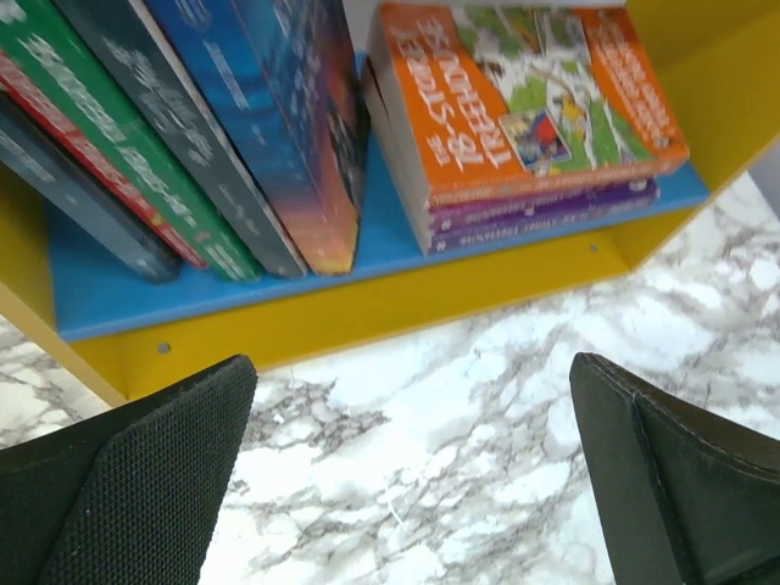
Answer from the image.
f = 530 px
Operator: Ignoring left-right and up-down, how far ahead of the fingers along the tool axis is the purple book seen at (592,210)? A rough figure will do. Tell me briefly.
Robot: 22 cm more.
Operator: How far should I advance the hand so its fingertips are level with the orange book seen at (517,84)? A rough figure will do. Tell me briefly.
Robot: Around 25 cm to go.
Operator: Quick check: fingertips to the green book seen at (85,104), along the approach axis, how far? A rough figure will do. Tell me briefly.
Robot: Approx. 10 cm.
Operator: To get my fingers lined up with the purple book seen at (592,210), which way and how far do I move sideways? A rough figure will do. Tell me briefly.
Robot: Approximately 12 cm right.
Operator: If I wanted my jaws lined up with the green book seen at (85,104), how far would I slide sideways? A rough figure will do. Tell me briefly.
Robot: Just about 12 cm left.
Operator: side-to-side offset of the orange book seen at (517,84) from fingertips
A rough figure will do. Tell me briefly.
Robot: Roughly 6 cm right.
